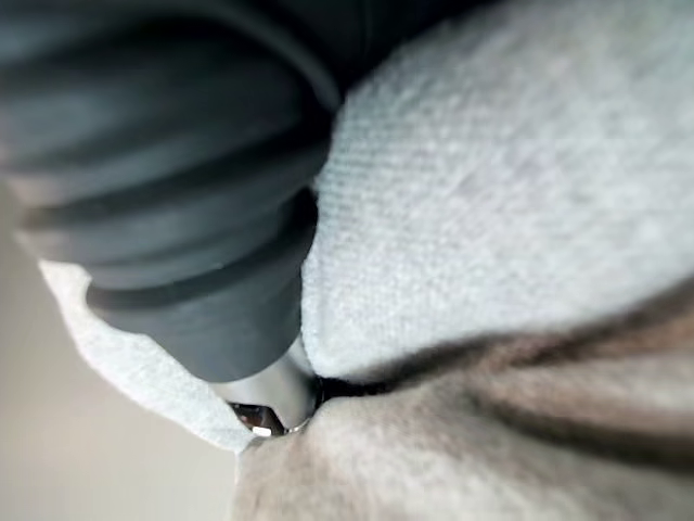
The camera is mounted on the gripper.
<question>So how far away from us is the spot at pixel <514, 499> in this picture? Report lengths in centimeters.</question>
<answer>4.1 cm</answer>
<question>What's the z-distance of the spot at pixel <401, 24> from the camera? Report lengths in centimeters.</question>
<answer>4.3 cm</answer>
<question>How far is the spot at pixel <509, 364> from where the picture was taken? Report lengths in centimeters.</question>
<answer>5.2 cm</answer>
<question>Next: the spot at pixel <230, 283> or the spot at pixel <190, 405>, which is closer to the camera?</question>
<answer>The spot at pixel <230, 283></answer>
